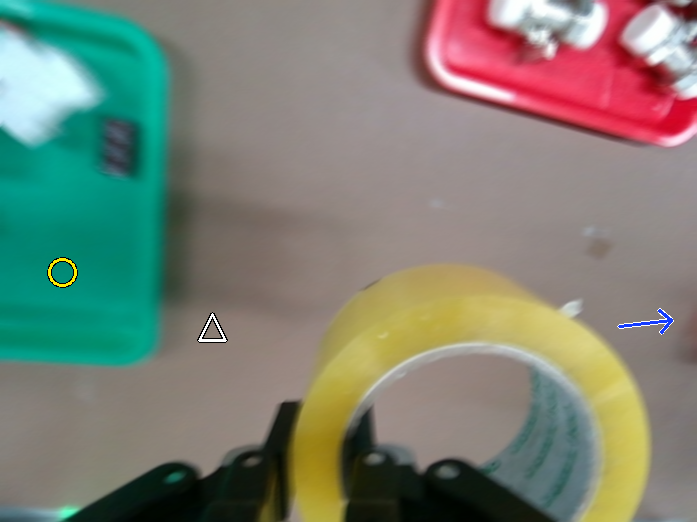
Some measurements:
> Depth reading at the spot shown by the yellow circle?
439 mm
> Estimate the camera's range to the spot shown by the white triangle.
490 mm
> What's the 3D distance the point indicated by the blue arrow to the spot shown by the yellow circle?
784 mm
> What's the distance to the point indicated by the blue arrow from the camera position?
609 mm
